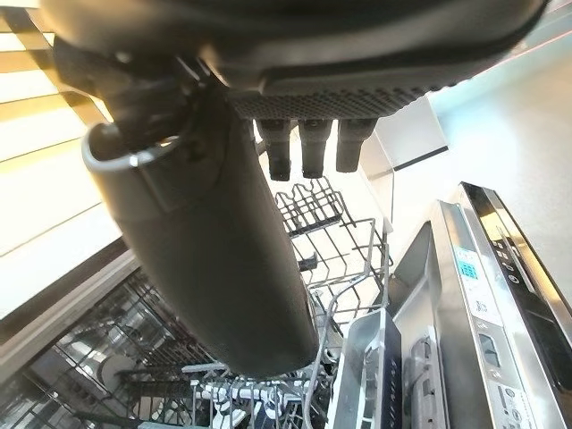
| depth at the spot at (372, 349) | 314 millimetres. |
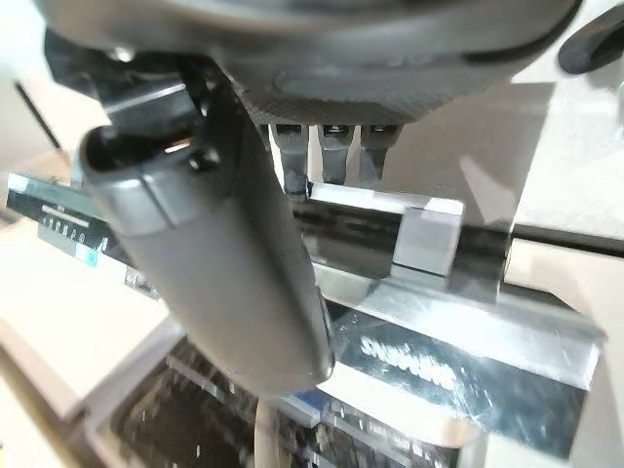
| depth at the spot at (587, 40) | 122 millimetres. |
